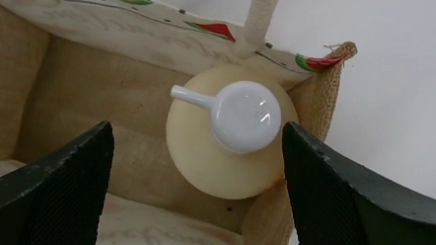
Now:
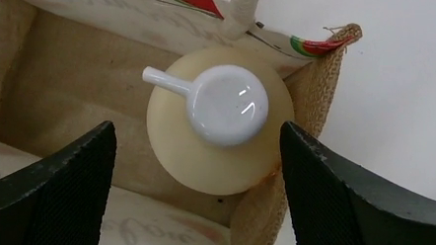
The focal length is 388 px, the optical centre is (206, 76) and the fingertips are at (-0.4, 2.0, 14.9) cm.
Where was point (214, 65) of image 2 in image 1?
[232, 82]
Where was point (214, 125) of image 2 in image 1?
[237, 133]
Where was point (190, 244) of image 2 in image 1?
out of view
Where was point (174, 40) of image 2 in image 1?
[182, 60]
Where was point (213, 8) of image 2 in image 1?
[226, 32]
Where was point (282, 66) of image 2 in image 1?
[285, 80]
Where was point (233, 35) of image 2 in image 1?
[244, 54]
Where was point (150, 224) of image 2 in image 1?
[169, 231]
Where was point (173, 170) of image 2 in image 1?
[193, 179]
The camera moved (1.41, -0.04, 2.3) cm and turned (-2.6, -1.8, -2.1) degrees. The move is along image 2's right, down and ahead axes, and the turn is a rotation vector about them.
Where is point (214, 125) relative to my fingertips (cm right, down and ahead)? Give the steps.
In image 1: (237, 133)
Lens distortion: small
Corrected for the turn = (237, 133) rotated by (2.6, 1.8, 2.1) degrees = (247, 117)
Parallax in x = 247 - 214 = 33 px
Pixels from centre = 247 - 206 = 41 px
Depth = (focal length · move right - pixels from centre · move ahead) / parallax = (388 · 1.41 - 41 · 2.3) / 33 = (547.08 - 94.3) / 33 = 452.78 / 33 = 13.7 cm
Right of the camera = (x - centre x) · depth / focal length = (214 - 206) · 13.7 / 388 = 0.3 cm
Down from the camera = (y - centre y) · depth / focal length = (125 - 76) · 13.7 / 388 = 1.7 cm
Offset = (right, down, depth) - fingertips = (0.3, 1.7, 13.7) - (-0.4, 2.0, 14.9) = (0.7, -0.3, -1.2) cm
Between the fingers? maybe
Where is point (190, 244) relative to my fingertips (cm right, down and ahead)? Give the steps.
In image 1: out of view, so can't triangulate
Depth by eye ≈ 20.8 cm
Right of the camera = (x - centre x) · depth / focal length = (190 - 206) · 20.8 / 388 = -0.9 cm
Down from the camera = (y - centre y) · depth / focal length = (244 - 76) · 20.8 / 388 = 9.0 cm
Offset = (right, down, depth) - fingertips = (-0.9, 9.0, 20.8) - (-0.4, 2.0, 14.9) = (-0.5, 7.0, 5.9) cm
Between the fingers? no
